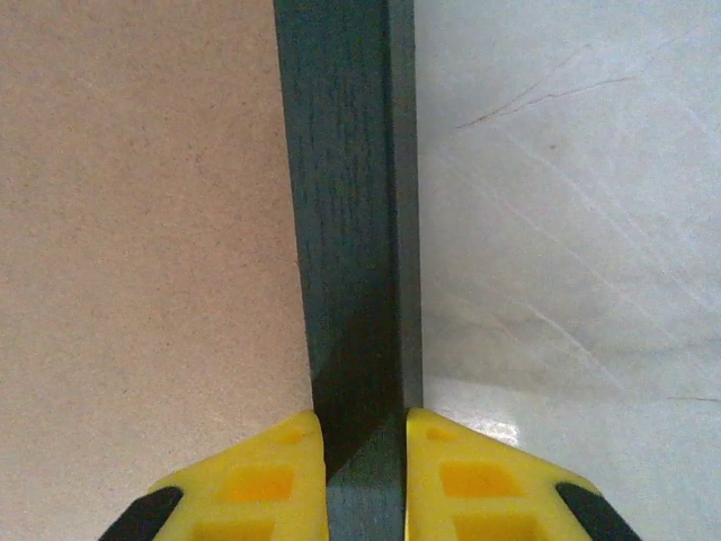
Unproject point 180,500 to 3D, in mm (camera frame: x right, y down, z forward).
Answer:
(-24, 32, 60)

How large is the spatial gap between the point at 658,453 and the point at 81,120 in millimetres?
161

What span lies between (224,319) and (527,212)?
8.0 centimetres

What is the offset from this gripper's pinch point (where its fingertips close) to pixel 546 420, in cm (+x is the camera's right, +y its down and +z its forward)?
(4.3, -0.1, 0.9)

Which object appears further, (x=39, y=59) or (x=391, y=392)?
(x=39, y=59)

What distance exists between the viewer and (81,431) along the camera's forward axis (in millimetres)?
150

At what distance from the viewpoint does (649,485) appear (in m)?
0.099

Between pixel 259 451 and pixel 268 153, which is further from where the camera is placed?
pixel 268 153

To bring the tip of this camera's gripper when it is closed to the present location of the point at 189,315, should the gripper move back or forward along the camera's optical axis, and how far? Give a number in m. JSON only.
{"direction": "forward", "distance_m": 0.030}

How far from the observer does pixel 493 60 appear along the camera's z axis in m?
0.085

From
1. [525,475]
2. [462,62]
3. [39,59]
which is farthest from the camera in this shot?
[39,59]

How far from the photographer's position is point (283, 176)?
0.339 feet

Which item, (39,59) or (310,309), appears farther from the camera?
(39,59)

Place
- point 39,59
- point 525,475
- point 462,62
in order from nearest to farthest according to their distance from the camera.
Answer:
point 525,475, point 462,62, point 39,59

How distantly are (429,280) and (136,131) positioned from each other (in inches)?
3.23

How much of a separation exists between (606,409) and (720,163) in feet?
0.177

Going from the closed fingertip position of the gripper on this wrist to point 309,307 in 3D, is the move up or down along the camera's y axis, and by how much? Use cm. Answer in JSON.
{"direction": "up", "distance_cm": 2.8}

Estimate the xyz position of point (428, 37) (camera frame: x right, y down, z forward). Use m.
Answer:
(0.014, -0.046, 0.087)

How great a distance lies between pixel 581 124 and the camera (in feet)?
0.274

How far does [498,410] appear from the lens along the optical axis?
104 millimetres

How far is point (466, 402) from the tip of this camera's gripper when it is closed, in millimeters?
29

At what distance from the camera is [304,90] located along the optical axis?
0.246 ft

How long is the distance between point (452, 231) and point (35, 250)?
0.405ft

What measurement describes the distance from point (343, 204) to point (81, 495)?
0.519 feet

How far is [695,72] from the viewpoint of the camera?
0.077m

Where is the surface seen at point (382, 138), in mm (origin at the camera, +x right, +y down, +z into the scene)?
(4, -22, 73)

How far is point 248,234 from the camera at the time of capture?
0.362 feet
